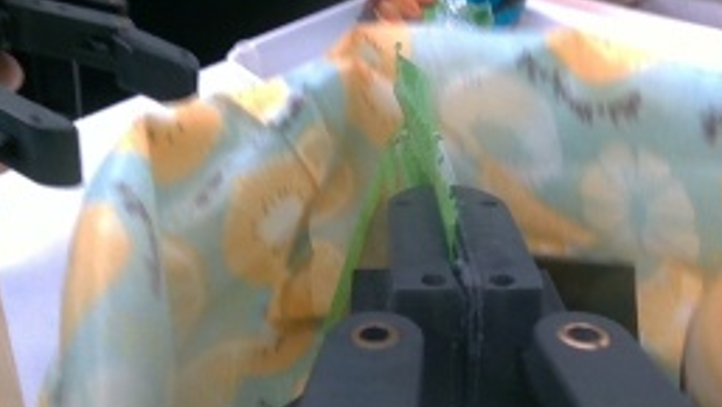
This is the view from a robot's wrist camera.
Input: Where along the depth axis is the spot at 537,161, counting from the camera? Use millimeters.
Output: 197 mm.
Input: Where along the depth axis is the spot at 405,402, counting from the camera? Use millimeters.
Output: 62 mm.
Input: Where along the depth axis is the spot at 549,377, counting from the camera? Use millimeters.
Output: 70 mm.
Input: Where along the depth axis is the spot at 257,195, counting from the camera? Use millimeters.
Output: 190 mm.
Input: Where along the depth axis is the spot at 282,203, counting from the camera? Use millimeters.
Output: 198 mm.
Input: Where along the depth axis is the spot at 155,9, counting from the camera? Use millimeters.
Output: 1044 mm.
